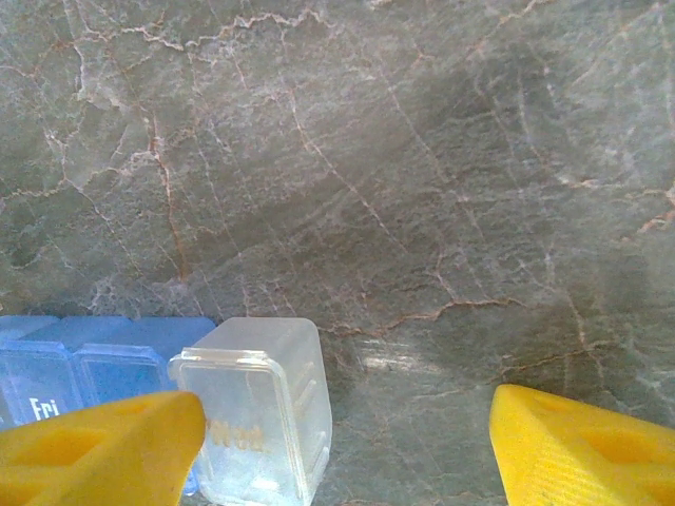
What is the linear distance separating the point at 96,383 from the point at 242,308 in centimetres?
3.9

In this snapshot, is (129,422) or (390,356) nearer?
(129,422)

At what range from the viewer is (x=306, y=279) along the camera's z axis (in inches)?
3.88

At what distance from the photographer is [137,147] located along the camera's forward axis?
4.03 inches

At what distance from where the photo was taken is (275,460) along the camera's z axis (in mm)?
89

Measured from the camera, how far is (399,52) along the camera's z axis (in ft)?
0.257

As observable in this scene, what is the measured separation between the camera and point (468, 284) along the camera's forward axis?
0.087 m

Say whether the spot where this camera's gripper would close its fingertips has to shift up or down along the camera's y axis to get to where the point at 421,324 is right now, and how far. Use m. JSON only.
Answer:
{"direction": "up", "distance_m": 0.018}

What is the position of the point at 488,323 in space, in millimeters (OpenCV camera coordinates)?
(32, 16, 88)

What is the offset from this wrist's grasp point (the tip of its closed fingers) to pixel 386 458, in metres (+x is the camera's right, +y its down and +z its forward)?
(0.011, 0.019, 0.013)

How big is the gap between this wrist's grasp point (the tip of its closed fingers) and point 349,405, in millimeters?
13

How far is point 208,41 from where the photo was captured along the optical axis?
0.292ft

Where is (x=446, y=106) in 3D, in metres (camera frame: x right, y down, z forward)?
(0.020, -0.027, 0.079)

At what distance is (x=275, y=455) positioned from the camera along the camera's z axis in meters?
0.089

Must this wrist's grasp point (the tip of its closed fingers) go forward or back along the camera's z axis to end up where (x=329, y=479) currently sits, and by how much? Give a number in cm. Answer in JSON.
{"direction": "forward", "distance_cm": 2.1}

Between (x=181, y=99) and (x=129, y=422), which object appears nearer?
(x=129, y=422)

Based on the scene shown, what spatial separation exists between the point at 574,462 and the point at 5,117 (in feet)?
0.505

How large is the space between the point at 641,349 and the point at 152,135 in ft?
0.385

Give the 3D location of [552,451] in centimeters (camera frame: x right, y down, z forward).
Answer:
(3.5, 3.4, 6.8)

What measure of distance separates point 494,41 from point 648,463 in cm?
7.4

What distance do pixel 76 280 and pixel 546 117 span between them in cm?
13.1

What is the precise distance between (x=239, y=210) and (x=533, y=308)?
0.069m

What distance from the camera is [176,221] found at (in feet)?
0.345

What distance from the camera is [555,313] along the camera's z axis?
8.3cm

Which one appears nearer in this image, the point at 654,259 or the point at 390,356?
the point at 654,259
